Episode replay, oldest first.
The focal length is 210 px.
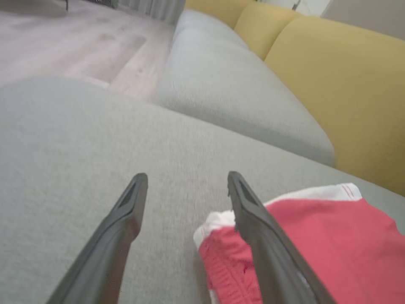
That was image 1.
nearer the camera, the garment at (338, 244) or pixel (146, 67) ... the garment at (338, 244)
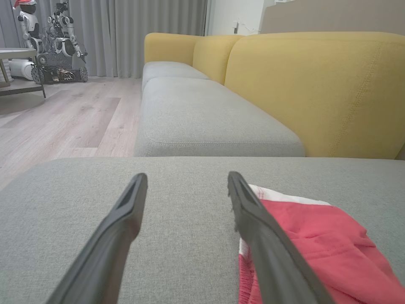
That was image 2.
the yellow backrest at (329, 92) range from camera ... 69.3 centimeters
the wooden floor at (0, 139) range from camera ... 114.9 centimeters
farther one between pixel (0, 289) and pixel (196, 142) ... pixel (196, 142)
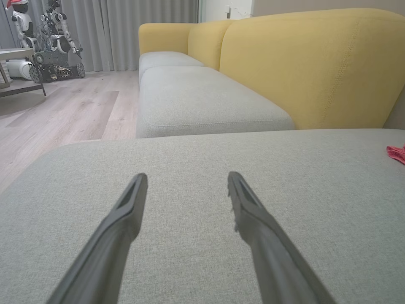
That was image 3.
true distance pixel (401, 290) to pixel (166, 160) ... 35.7 centimeters
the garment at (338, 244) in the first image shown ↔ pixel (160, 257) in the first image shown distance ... 18.7 centimeters
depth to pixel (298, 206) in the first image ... 24.1 centimeters
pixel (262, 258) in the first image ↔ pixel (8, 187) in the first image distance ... 19.5 centimeters
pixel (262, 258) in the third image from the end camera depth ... 6.9 centimeters
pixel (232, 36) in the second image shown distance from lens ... 169.4 centimeters
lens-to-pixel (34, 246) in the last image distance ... 22.5 centimeters
